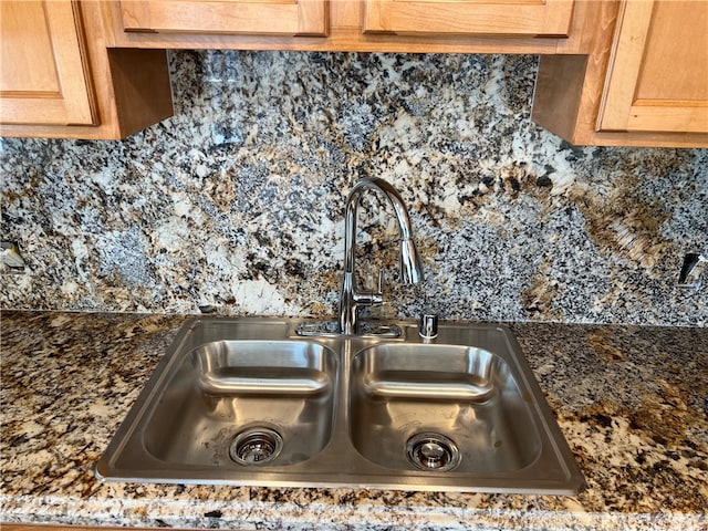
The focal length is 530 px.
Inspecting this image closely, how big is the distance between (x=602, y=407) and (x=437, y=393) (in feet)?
1.24

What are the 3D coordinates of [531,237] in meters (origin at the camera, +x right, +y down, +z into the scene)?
(0.43, -0.07, 1.29)

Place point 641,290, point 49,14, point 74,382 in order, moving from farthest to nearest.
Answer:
point 641,290
point 74,382
point 49,14

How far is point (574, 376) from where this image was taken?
3.81 feet

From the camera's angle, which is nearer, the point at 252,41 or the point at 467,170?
the point at 252,41

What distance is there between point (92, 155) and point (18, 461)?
2.27 feet

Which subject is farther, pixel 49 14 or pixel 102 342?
pixel 102 342

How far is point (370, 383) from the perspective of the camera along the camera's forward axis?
1.30 m

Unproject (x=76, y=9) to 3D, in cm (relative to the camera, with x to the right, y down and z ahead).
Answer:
(-44, -41, 85)

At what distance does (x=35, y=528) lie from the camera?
2.82 ft

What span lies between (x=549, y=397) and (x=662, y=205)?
0.55 m

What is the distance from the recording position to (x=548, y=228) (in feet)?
4.21

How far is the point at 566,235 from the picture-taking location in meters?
1.29

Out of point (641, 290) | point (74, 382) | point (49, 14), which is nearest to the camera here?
point (49, 14)

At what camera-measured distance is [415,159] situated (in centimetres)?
124

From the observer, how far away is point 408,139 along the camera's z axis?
1225 mm

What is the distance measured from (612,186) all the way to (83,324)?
134 cm

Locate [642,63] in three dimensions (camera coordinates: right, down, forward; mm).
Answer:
(460, -322, 848)

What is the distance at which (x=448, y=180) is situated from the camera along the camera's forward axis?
125 cm

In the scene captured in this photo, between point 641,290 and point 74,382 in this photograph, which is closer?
point 74,382

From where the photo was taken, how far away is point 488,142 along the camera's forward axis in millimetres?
1222

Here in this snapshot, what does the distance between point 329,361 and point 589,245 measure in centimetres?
69

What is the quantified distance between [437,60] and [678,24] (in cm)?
47
